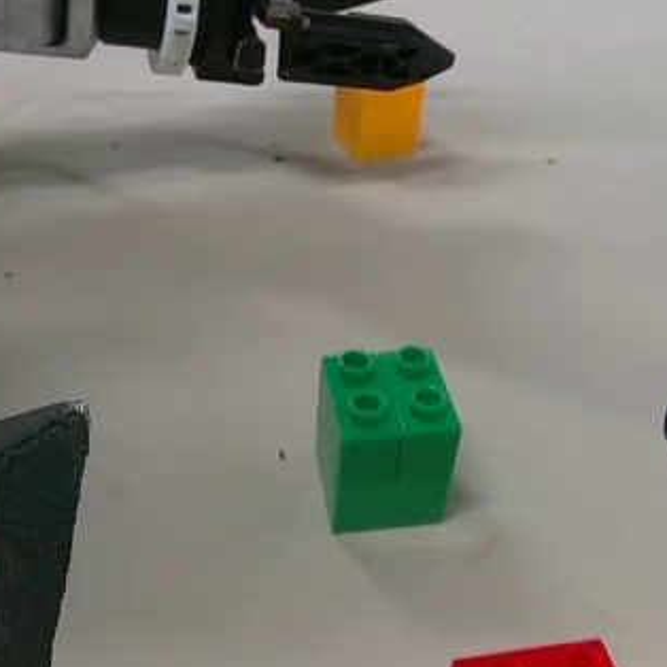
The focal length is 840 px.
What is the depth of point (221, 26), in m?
0.317
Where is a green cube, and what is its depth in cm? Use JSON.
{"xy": [387, 434], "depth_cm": 20.0}
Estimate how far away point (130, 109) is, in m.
0.404
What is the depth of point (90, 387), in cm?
25.7
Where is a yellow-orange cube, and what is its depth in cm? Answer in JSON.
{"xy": [379, 124], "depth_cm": 36.4}
